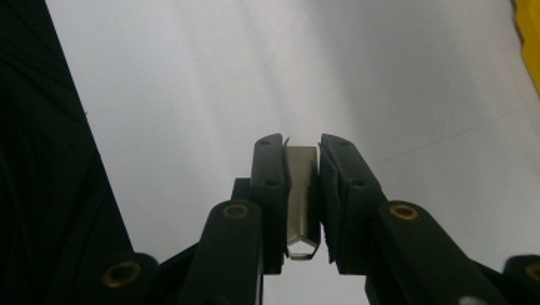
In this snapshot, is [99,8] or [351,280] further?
[99,8]

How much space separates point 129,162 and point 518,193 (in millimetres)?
306

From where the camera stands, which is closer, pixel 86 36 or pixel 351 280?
pixel 351 280

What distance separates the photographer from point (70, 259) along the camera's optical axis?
35.1cm

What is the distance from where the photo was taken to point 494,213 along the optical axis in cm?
23.8

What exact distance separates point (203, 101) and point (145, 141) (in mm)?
58

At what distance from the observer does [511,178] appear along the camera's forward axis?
0.779 feet

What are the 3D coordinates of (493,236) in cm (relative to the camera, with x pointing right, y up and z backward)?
(16.9, -6.3, -23.8)

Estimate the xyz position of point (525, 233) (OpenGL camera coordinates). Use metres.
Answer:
(0.192, -0.061, -0.236)

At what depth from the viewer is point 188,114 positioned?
26.3cm

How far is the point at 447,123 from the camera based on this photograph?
243 mm

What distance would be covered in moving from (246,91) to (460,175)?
0.178 m

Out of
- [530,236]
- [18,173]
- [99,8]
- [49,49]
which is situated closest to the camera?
[530,236]

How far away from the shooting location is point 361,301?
247 mm

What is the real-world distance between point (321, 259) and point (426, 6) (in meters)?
0.213

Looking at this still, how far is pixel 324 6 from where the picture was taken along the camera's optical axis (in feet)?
0.831

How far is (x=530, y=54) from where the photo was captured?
0.227m
